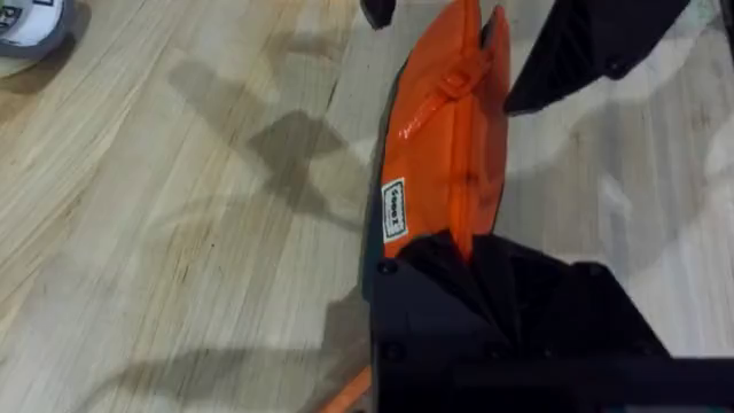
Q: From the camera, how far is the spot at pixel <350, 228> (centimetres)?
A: ~29.3 centimeters.
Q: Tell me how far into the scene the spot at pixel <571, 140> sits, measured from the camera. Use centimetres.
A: ~35.4 centimeters.
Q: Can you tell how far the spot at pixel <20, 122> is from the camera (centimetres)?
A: ~28.9 centimeters.
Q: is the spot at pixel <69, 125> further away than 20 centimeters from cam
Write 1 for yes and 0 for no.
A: 1
